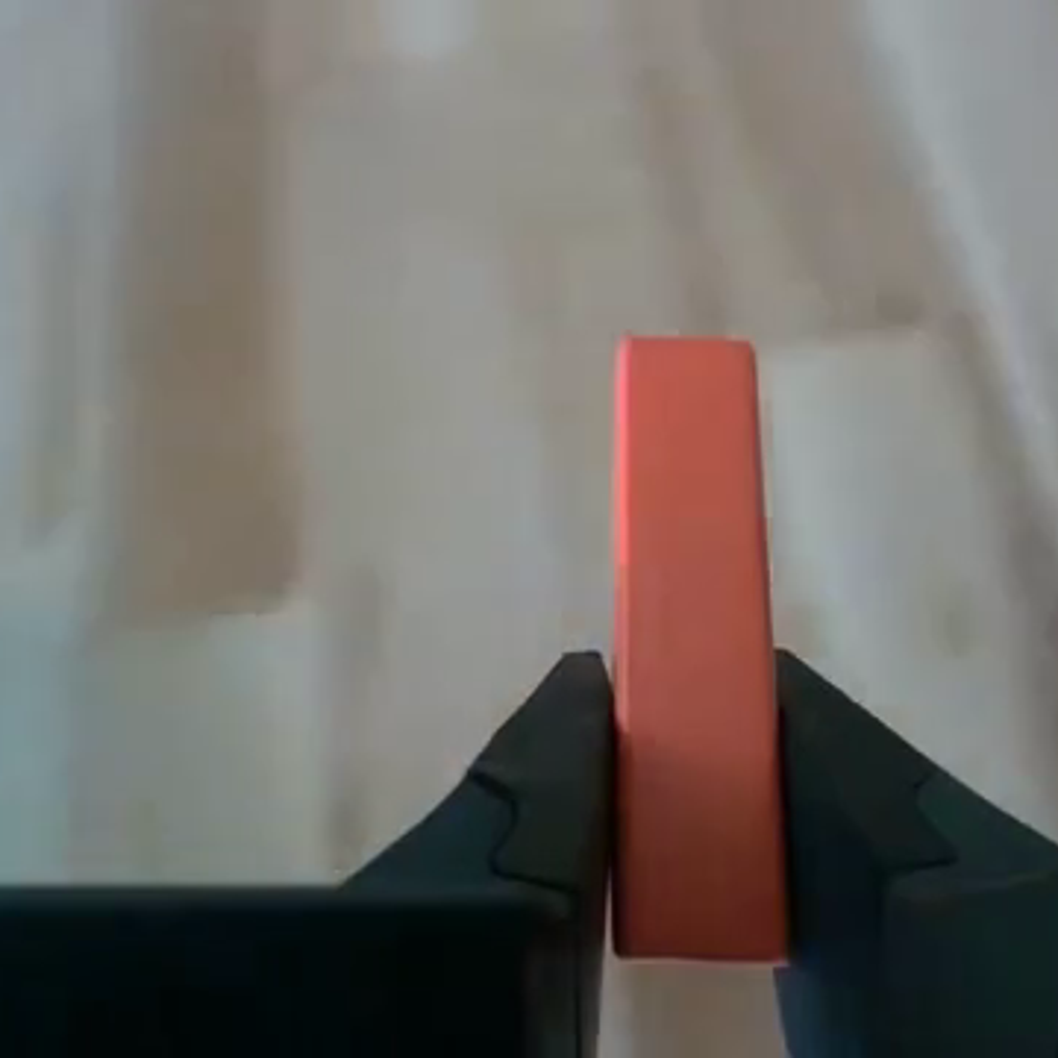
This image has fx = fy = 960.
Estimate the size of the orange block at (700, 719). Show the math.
Physical size ≈ 6.2 cm
Endpoints: (700, 339), (700, 959)
Size in the image = 959 - 339 = 620 px
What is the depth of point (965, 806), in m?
0.071
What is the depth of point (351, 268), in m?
0.194
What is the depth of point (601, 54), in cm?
20.8
